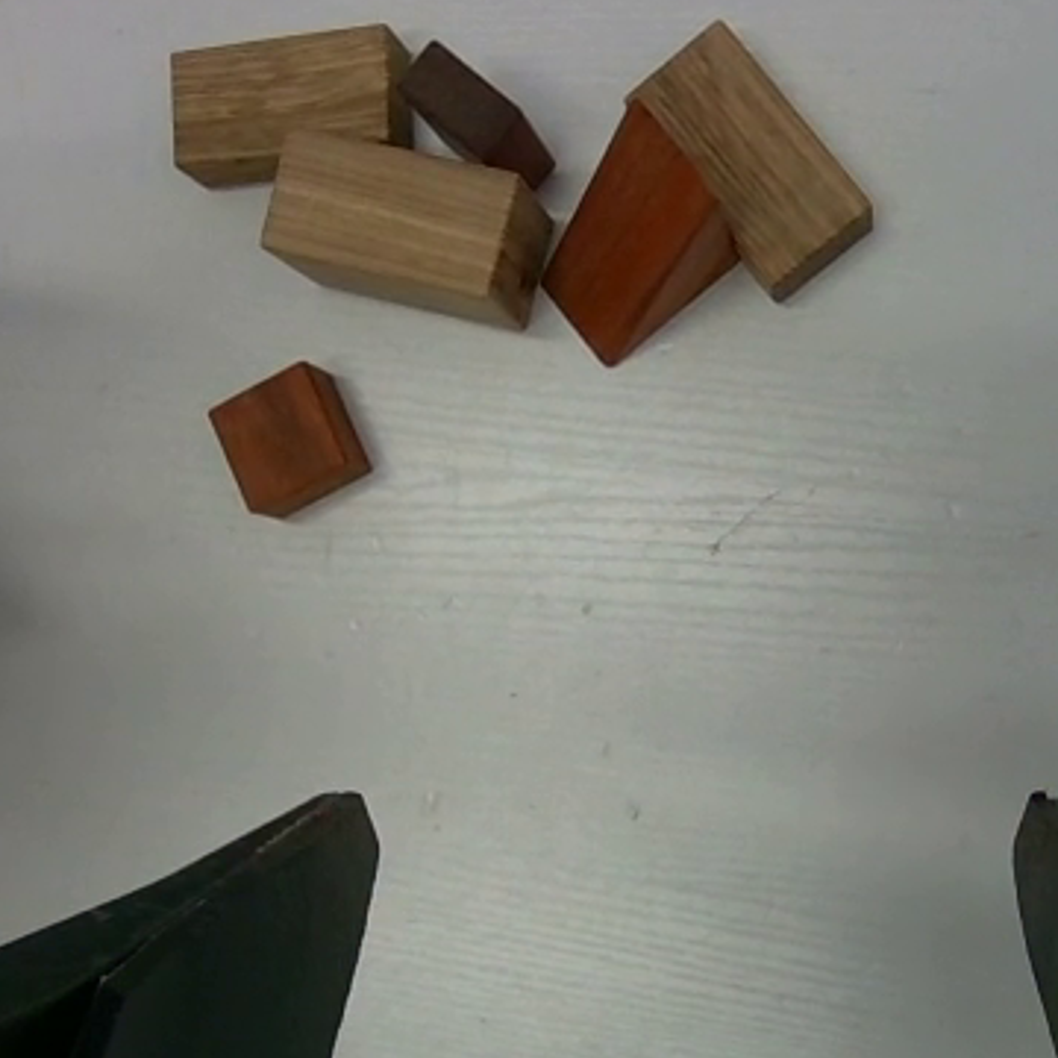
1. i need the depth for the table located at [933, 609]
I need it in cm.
27.5
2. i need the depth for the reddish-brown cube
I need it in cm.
28.6
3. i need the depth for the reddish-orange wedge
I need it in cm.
26.3
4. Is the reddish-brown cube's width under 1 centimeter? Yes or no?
No.
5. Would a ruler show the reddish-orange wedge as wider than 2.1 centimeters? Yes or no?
Yes.
